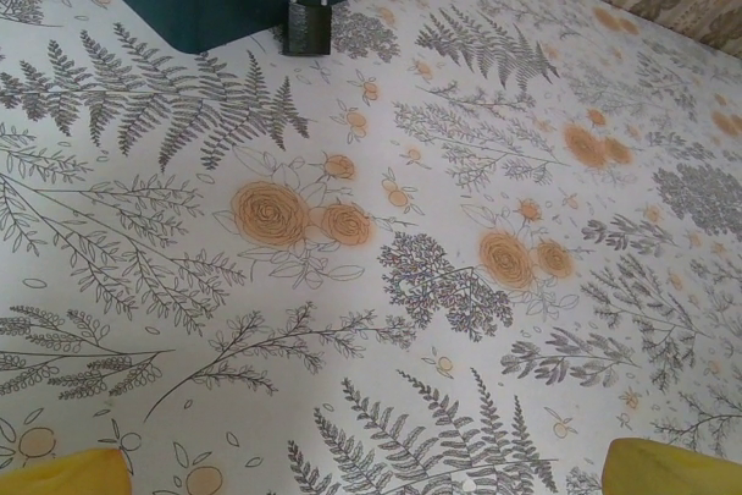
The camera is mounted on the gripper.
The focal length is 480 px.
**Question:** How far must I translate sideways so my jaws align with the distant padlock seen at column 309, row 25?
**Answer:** 31 mm left

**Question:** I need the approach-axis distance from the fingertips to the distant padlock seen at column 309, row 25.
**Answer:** roughly 266 mm

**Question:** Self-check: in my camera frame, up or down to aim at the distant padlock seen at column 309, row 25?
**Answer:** up

